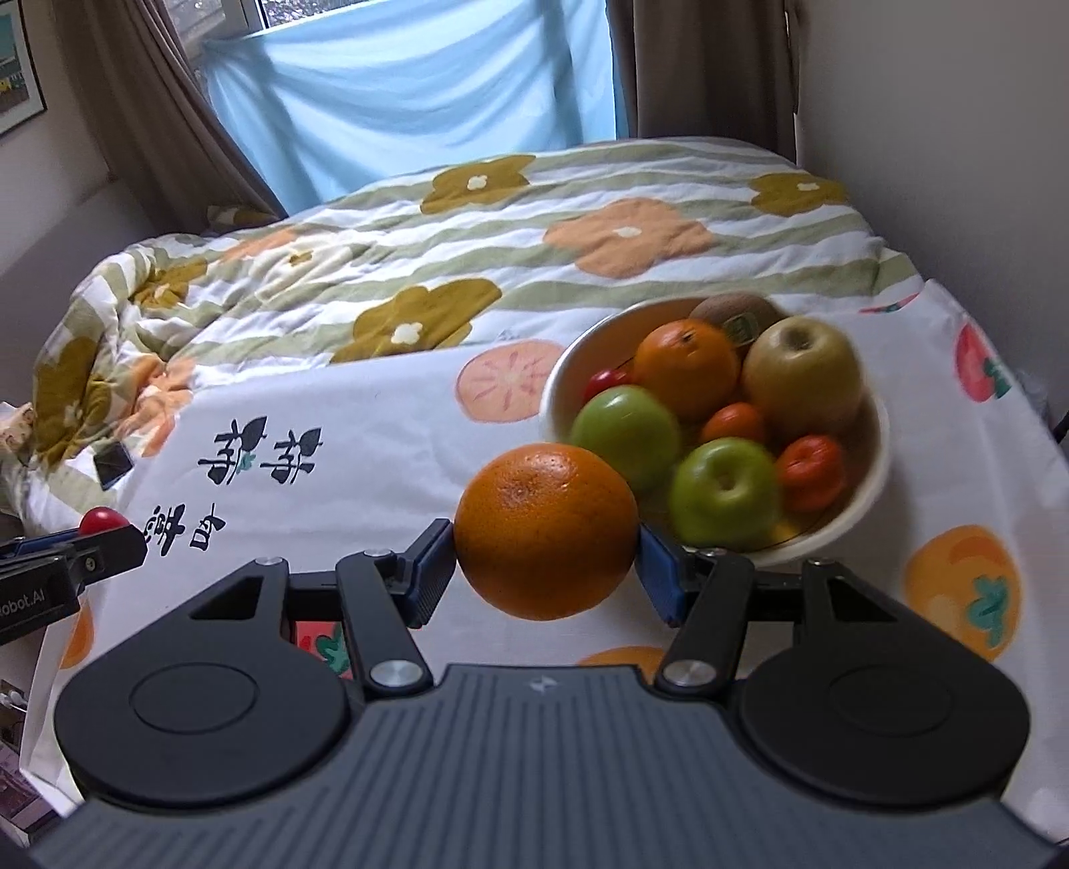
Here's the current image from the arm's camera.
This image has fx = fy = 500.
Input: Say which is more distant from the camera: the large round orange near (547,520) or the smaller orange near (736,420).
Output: smaller orange
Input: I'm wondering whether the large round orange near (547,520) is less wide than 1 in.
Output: no
